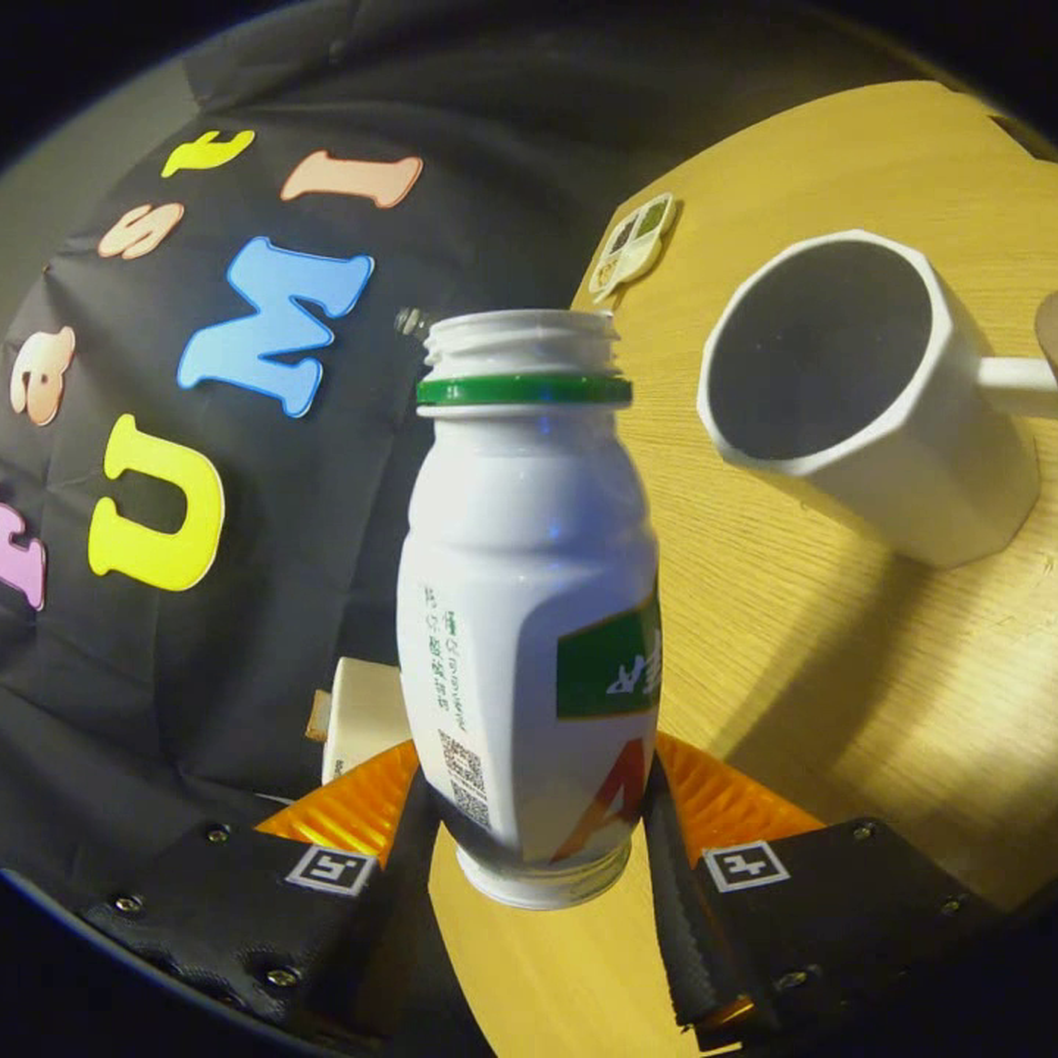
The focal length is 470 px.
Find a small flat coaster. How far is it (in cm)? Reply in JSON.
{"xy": [634, 244], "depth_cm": 50.7}
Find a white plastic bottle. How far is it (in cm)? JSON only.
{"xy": [529, 617], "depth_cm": 7.4}
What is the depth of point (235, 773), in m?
0.714
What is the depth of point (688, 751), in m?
0.119
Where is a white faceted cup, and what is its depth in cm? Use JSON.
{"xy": [857, 403], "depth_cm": 14.7}
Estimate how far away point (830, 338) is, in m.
0.126
